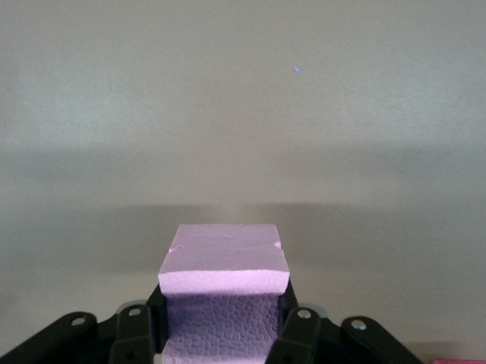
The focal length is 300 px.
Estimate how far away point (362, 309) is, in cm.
31.9
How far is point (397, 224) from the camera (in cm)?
30.3
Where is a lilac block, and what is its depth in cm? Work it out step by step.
Position in the image: (223, 276)
Endpoints: (164, 294), (280, 294)
Span in pixels = 280 - 164 = 116 px
Real span ~ 5.3 cm
Depth = focal length * real span / span in pixels = 300 * 5.3 / 116 = 13.7 cm
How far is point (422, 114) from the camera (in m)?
0.283
